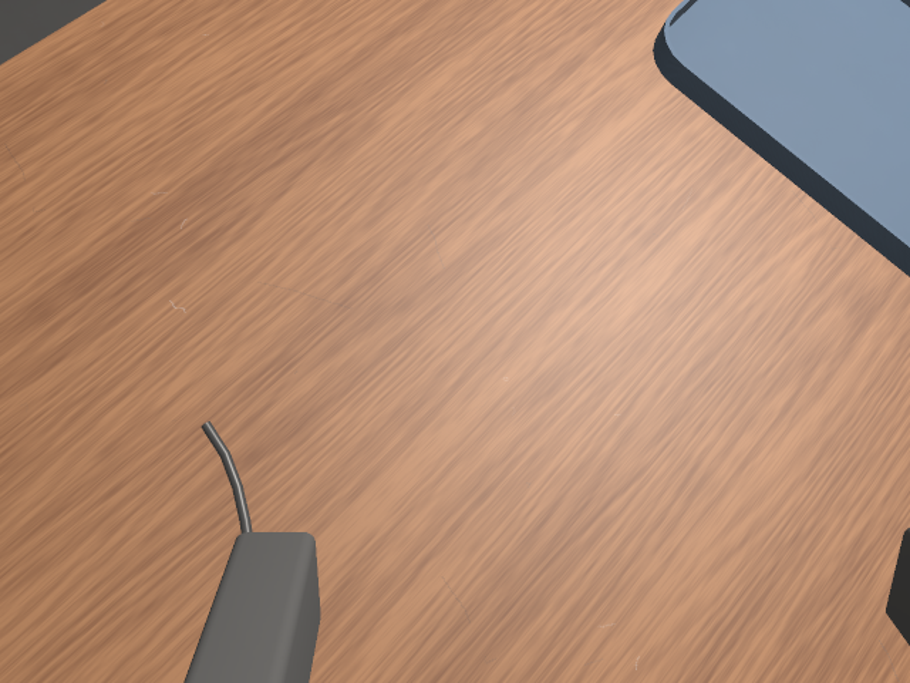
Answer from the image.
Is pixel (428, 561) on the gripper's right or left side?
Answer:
My answer: left.
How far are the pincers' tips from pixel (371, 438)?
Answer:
Approximately 31.6 centimeters.
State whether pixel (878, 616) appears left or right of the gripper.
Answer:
Right.
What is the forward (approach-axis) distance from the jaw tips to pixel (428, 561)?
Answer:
About 24.6 centimeters, forward only.
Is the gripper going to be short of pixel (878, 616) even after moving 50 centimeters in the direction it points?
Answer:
No.
